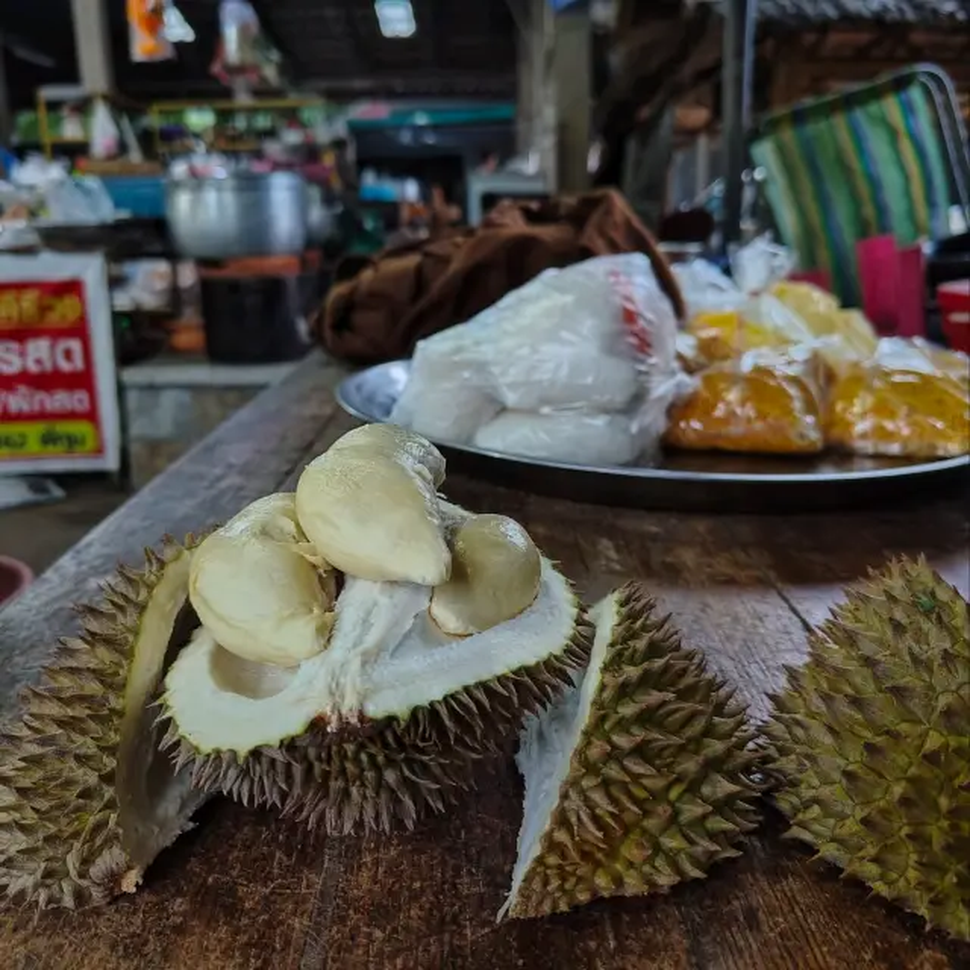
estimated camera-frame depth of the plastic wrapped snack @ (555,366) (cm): 93.7
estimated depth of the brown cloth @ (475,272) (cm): 136.3
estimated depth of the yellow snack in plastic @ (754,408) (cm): 97.1
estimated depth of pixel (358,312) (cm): 148.1
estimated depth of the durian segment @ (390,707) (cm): 51.2
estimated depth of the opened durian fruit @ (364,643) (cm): 52.3
